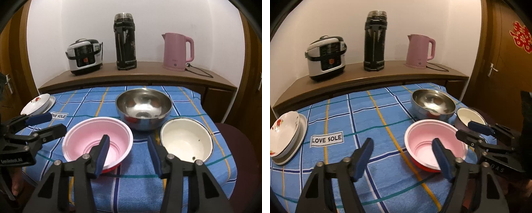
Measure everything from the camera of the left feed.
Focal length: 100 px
**Tell me the distance from the viewpoint to the point at (137, 49). Use centimeters.**
Roughly 69 centimeters.

**Give the depth of the steel bowl @ (144, 109) relative to the camera. Use centimeters.**
Close to 26 centimeters.

**How far is the point at (64, 44) from where the picture was taken in centimeters?**
The depth is 63 centimeters.

**Would you say the worktop @ (141, 188) sits under 5 centimeters away from the camera?**
no

**Along the viewing direction, how far away is the point at (158, 168) in centimeters?**
It's about 7 centimeters away.

